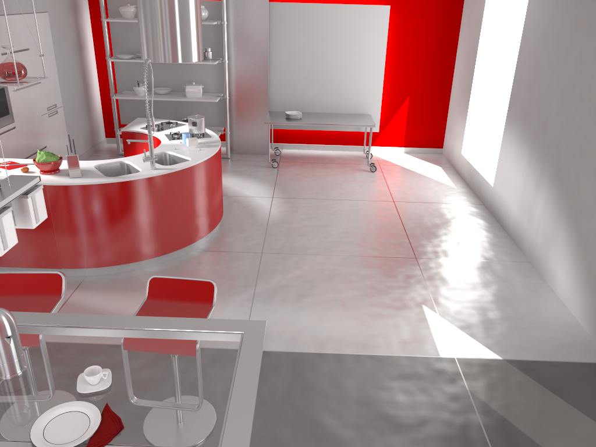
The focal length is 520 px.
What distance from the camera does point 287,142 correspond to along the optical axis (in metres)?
8.37

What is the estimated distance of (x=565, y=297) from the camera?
4.32 m

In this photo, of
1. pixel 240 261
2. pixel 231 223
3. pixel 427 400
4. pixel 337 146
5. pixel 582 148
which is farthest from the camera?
pixel 337 146

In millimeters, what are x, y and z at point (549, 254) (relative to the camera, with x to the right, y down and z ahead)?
(2252, 273, 4618)

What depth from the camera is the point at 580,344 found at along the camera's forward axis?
150 inches

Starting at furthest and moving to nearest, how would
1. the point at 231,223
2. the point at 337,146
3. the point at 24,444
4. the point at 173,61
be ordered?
the point at 337,146 > the point at 231,223 > the point at 173,61 > the point at 24,444

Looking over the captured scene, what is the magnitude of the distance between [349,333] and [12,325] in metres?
2.51

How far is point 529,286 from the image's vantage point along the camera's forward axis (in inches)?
181

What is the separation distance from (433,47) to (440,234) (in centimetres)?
355

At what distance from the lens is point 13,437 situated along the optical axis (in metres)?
1.65

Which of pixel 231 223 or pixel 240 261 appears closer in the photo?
pixel 240 261

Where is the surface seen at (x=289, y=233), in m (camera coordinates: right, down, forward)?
(-0.09, 0.11, 5.46)

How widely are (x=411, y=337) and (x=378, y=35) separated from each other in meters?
5.03

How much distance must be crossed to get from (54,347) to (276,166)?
5606 millimetres

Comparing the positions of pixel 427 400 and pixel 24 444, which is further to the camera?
pixel 427 400

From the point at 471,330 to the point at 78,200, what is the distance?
3.29 metres

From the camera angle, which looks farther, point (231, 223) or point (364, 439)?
point (231, 223)

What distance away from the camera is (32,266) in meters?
4.47

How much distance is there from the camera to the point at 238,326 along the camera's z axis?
223cm

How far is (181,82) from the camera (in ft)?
25.4

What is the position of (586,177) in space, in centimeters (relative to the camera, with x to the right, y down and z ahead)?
(227, -36, 406)

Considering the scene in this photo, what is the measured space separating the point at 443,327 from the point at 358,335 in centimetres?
68

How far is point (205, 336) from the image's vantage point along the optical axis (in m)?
2.16
